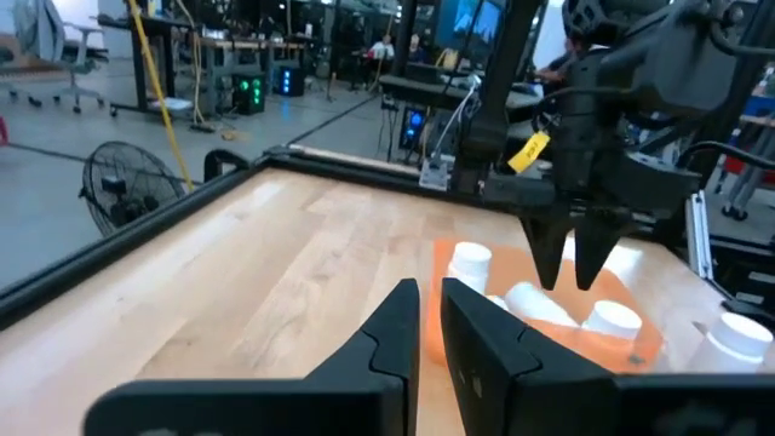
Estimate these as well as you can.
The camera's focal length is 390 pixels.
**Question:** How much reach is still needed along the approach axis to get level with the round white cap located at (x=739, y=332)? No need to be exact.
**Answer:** About 7 inches, forward only.

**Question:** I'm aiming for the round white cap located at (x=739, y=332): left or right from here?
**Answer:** Right for the round white cap located at (x=739, y=332).

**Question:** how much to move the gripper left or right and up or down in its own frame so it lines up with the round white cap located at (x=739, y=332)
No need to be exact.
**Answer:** It's 11 inches to the right and 6 inches down in the gripper's frame.

